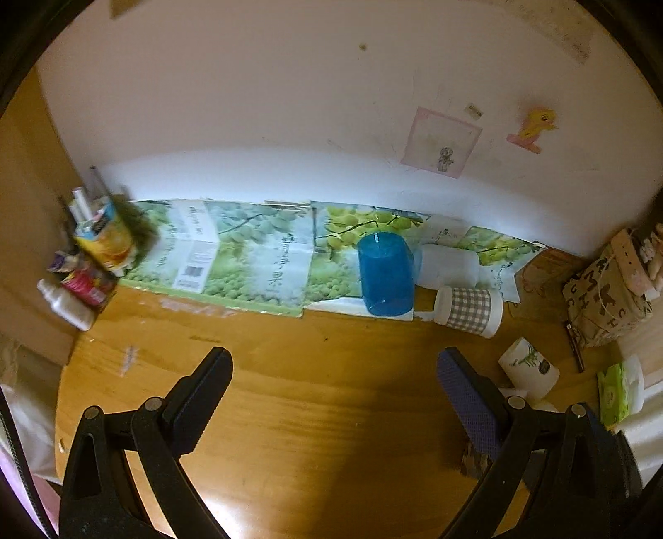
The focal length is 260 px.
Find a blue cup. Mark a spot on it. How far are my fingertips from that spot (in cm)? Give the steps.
Where the fingertips would meet: pixel (331, 343), depth ≈ 13.1 cm
Blue cup: pixel (385, 257), depth ≈ 32.5 cm
Forward = object depth - fingertip depth = 32.5 - 13.1 = 19.4 cm
Right of the fingertips ≈ 7.0 cm
Down from the fingertips ≈ -6.1 cm
Total distance = √(forward² + right² + down²) = √(19.4² + 7.0² + (-6.1)²) = 21.5 cm
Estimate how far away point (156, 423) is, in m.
0.054
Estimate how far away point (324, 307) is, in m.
0.340
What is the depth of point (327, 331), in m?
0.324
